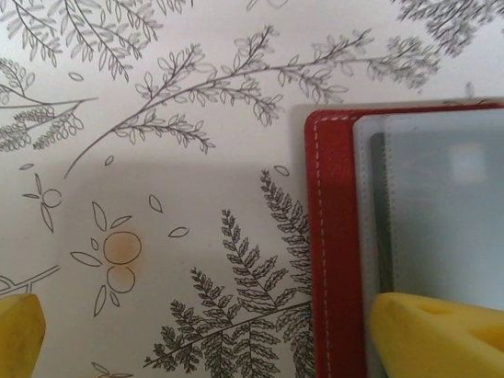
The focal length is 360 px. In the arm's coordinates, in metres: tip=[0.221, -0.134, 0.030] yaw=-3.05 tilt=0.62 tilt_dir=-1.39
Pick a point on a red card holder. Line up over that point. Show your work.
Red card holder: pixel (337, 300)
Where the gripper would land: (223, 296)
Offset right in the image ~ 0.034 m
Offset up in the image ~ 0.000 m
Image right, in the arm's axes = (cos(yaw), sin(yaw)) = (cos(-3.05), sin(-3.05)) = (-0.996, -0.091)
Image up, in the arm's axes = (-sin(yaw), cos(yaw)) = (0.091, -0.996)
Move = offset right * image right + offset up * image up = 0.034 * (-0.996, -0.091) + 0.000 * (0.091, -0.996) = (-0.034, -0.003) m
Target = tip + move = (0.221, -0.134) + (-0.034, -0.003) = (0.187, -0.137) m
Distance to move = sqrt((-0.034)**2 + (-0.003)**2) = 0.034 m
Lined up before moving (within 0.02 m)? 0.034 >= 0.02, so no
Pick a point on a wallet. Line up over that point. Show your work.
Wallet: pixel (403, 176)
Where the gripper would land: (223, 296)
Offset right in the image ~ 0.052 m
Offset up in the image ~ 0.035 m
Image right, in the arm's axes = (cos(yaw), sin(yaw)) = (cos(-3.05), sin(-3.05)) = (-0.996, -0.091)
Image up, in the arm's axes = (-sin(yaw), cos(yaw)) = (0.091, -0.996)
Move = offset right * image right + offset up * image up = 0.052 * (-0.996, -0.091) + 0.035 * (0.091, -0.996) = (-0.049, -0.040) m
Target = tip + move = (0.221, -0.134) + (-0.049, -0.040) = (0.172, -0.174) m
Distance to move = sqrt((-0.049)**2 + (-0.040)**2) = 0.063 m
Lined up before moving (within 0.02 m)? 0.063 >= 0.02, so no
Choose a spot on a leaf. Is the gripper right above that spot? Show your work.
Leaf: pixel (79, 257)
Where the gripper would land: (223, 296)
Offset right in the image ~ -0.048 m
Offset up in the image ~ 0.012 m
Image right, in the arm's axes = (cos(yaw), sin(yaw)) = (cos(-3.05), sin(-3.05)) = (-0.996, -0.091)
Image up, in the arm's axes = (-sin(yaw), cos(yaw)) = (0.091, -0.996)
Move = offset right * image right + offset up * image up = -0.048 * (-0.996, -0.091) + 0.012 * (0.091, -0.996) = (0.049, -0.008) m
Target = tip + move = (0.221, -0.134) + (0.049, -0.008) = (0.270, -0.142) m
Distance to move = sqrt(0.049**2 + (-0.008)**2) = 0.050 m
Lined up (within 0.02 m)? 0.050 >= 0.02, so no
